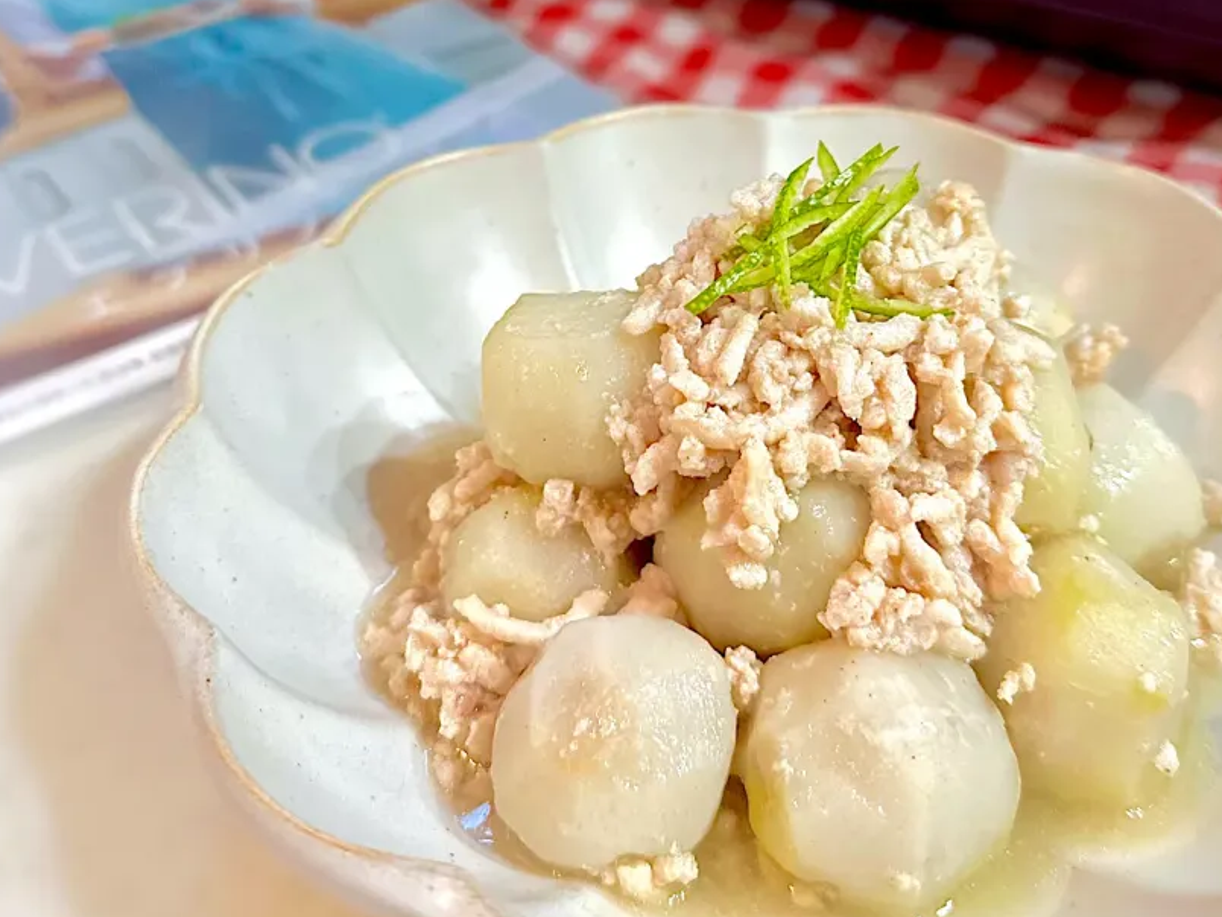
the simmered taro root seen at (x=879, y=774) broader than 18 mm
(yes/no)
Yes

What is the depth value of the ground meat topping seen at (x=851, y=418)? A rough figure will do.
370 mm

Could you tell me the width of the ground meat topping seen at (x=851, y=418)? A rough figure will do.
68 mm

